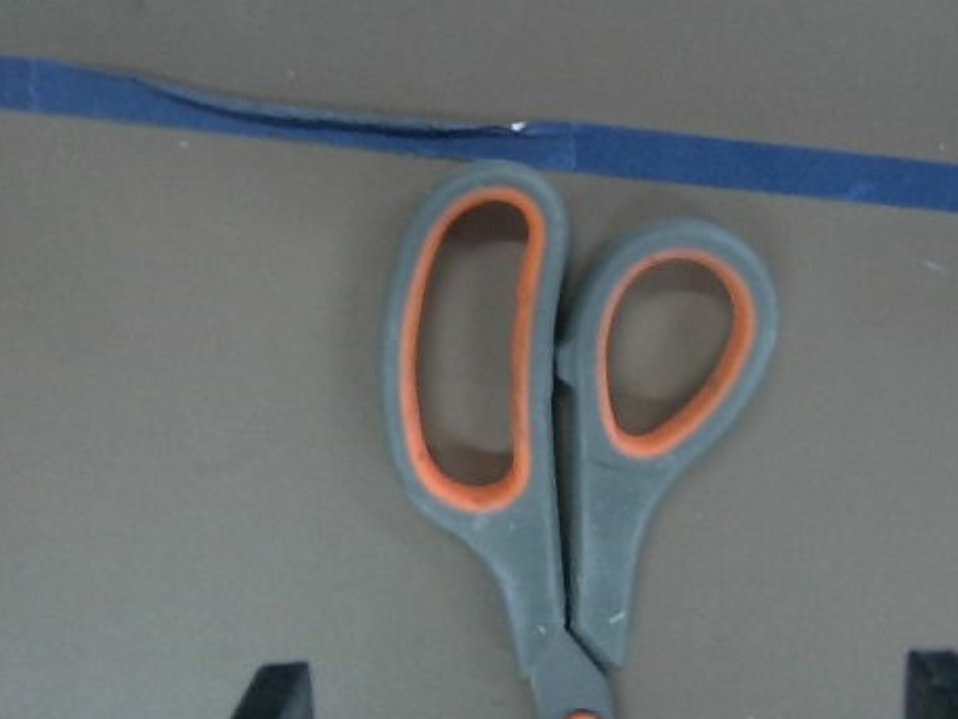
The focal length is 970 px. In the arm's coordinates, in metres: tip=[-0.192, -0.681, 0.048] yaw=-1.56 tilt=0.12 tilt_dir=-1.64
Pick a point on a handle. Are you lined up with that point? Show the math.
Handle: pixel (506, 520)
Spot straight below the gripper: (568, 587)
Offset right in the picture: about -0.012 m
Offset up in the picture: about 0.015 m
Picture right, in the arm's axes = (cos(yaw), sin(yaw)) = (cos(-1.56), sin(-1.56)) = (0.011, -1.000)
Picture up, in the arm's axes = (-sin(yaw), cos(yaw)) = (1.000, 0.011)
Move = offset right * picture right + offset up * picture up = -0.012 * (0.011, -1.000) + 0.015 * (1.000, 0.011) = (0.015, 0.012) m
Goal = tip + move = (-0.192, -0.681) + (0.015, 0.012) = (-0.177, -0.669) m
Distance to move = sqrt(0.015^2 + 0.012^2) = 0.019 m
Lined up (within 0.02 m)? 0.019 < 0.02, so yes
